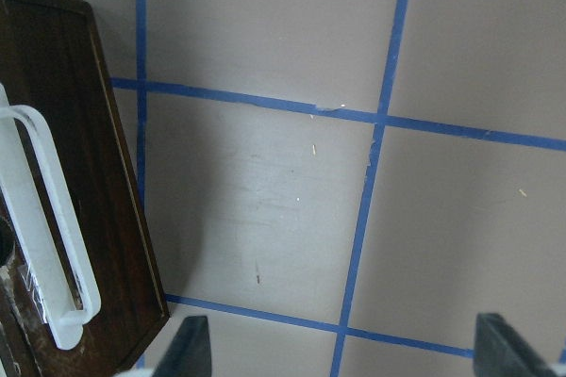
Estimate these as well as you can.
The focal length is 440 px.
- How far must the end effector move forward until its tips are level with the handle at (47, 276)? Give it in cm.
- approximately 15.6cm
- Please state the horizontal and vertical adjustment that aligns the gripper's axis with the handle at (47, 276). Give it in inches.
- 8.2in left; 1.5in down
